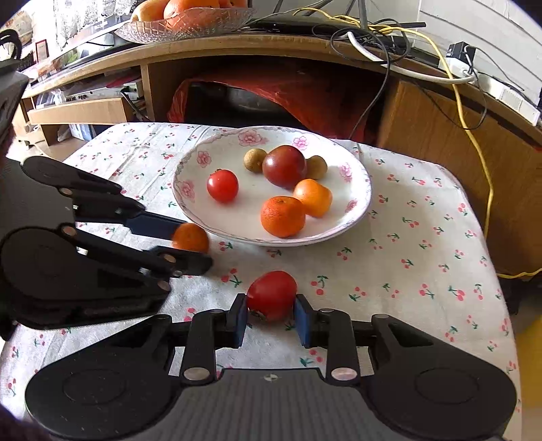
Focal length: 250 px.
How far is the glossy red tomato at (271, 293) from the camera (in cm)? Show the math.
Physical size ~ 2.9 cm
Edge pixels: (265, 320), (277, 270)
Size in pixels = sqrt((277 - 265)**2 + (320 - 270)**2) = 51 px
Depth = focal length * physical size / size in pixels = 250 * 2.9 / 51 = 14.2 cm
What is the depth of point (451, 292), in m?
0.17
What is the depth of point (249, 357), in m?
0.14
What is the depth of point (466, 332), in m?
0.14
